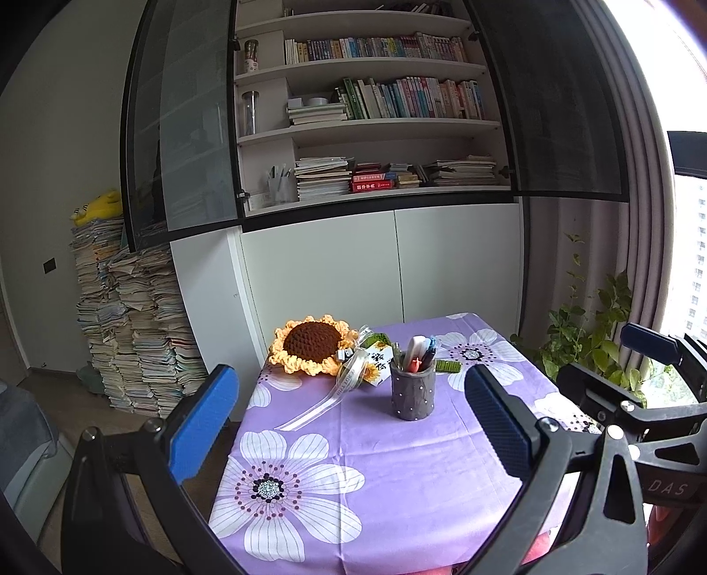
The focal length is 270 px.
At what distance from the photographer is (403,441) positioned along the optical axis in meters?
0.36

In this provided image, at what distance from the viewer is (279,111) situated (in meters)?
0.80

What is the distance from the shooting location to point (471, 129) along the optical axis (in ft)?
2.96

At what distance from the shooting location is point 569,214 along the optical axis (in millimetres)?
694

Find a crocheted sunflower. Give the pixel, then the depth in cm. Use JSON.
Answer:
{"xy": [312, 345], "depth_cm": 56.7}

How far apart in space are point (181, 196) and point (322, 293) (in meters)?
0.56

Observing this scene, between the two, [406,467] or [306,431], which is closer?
[406,467]

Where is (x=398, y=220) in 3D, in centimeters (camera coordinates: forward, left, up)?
(87.8, -14.4, 23.0)

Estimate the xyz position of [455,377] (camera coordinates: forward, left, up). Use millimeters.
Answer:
(494, -199, -176)

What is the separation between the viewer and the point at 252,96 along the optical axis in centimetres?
74.3

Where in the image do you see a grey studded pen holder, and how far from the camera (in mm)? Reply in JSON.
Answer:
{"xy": [412, 395], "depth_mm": 386}

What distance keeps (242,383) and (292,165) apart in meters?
0.83

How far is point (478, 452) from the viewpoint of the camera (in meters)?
0.31

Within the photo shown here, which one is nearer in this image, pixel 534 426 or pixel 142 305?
pixel 534 426

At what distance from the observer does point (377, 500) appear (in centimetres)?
26.6

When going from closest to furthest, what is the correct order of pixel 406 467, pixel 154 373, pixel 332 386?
pixel 406 467 < pixel 332 386 < pixel 154 373

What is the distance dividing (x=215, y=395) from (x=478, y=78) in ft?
4.43

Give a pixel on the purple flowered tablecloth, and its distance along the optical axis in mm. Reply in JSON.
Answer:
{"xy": [398, 478], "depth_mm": 297}

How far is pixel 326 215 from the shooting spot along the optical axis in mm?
874

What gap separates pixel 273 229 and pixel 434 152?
0.82 meters
